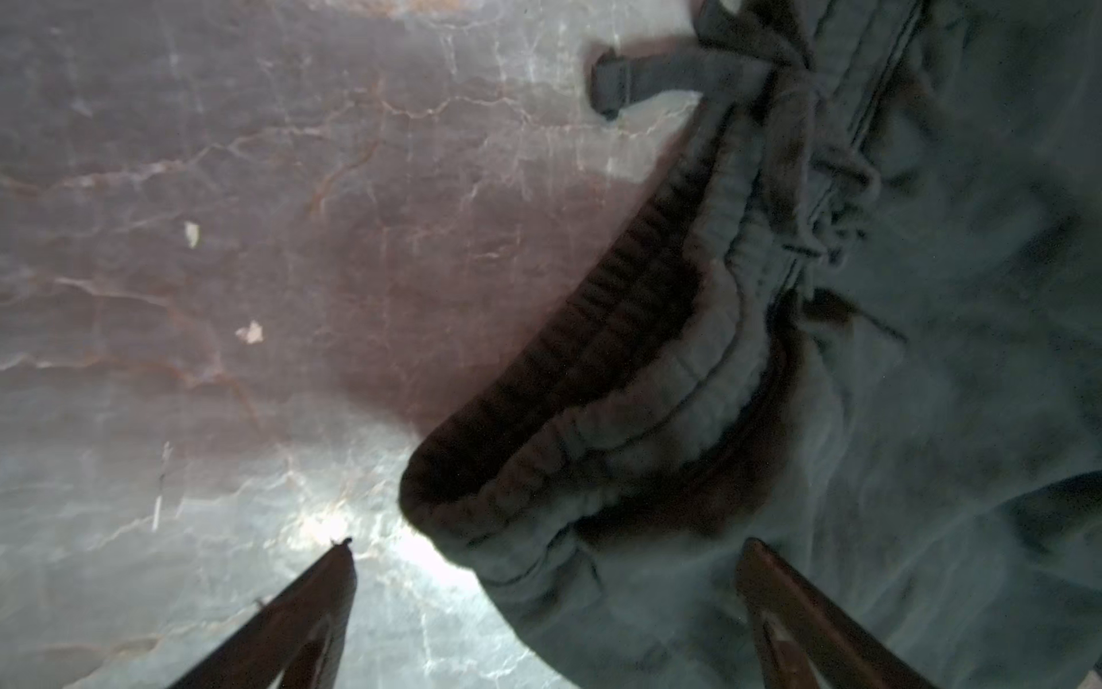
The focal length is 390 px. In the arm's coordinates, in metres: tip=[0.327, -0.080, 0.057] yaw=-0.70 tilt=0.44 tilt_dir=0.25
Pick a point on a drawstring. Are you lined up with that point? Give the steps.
Drawstring: at (752, 68)
Spot straight below the gripper: (507, 475)
Gap right in the picture ≈ 0.088 m
Gap up in the picture ≈ 0.137 m
Picture right, in the arm's axes = (cos(yaw), sin(yaw)) = (cos(-0.70), sin(-0.70)) = (0.765, -0.644)
Picture up, in the arm's axes = (-sin(yaw), cos(yaw)) = (0.644, 0.765)
Move = gap right × picture right + gap up × picture up = 0.088 × (0.765, -0.644) + 0.137 × (0.644, 0.765) = (0.156, 0.048) m
New position = tip + move = (0.327, -0.080) + (0.156, 0.048) = (0.483, -0.032) m
Length of the move = √(0.156² + 0.048²) = 0.163 m
Lined up (within 0.02 m)? 0.163 ≥ 0.02, so no
